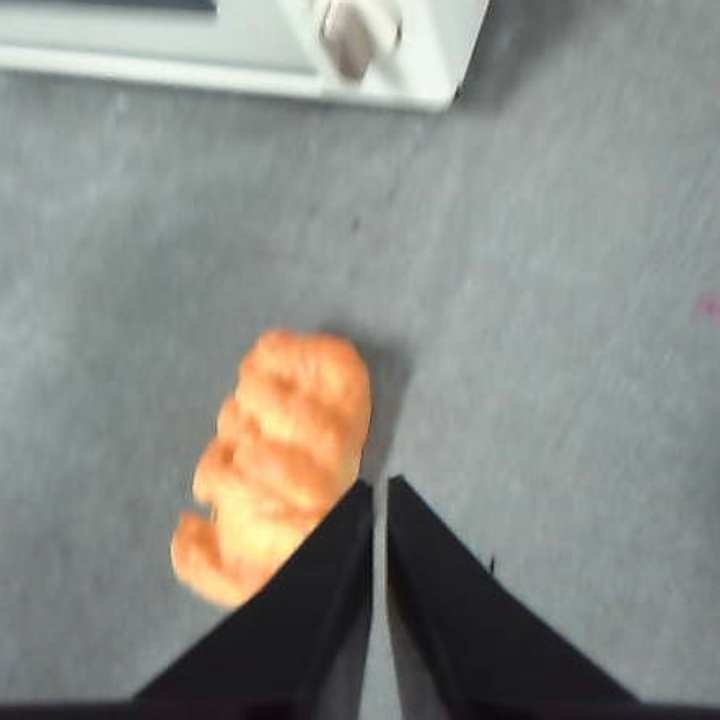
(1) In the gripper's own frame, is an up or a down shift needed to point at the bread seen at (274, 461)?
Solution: Go down.
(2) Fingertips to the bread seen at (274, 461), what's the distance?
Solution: Looks like 16.2 cm.
